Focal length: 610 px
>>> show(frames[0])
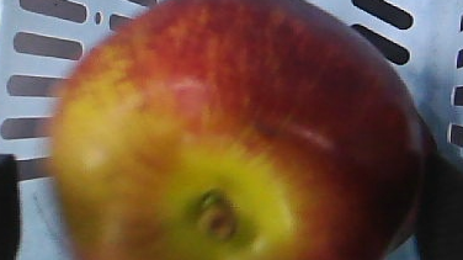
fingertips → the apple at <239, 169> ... 15 mm
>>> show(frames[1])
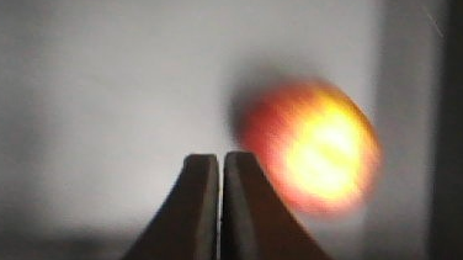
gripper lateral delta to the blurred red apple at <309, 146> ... right: 48 mm
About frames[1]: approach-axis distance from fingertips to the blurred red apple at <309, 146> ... 174 mm
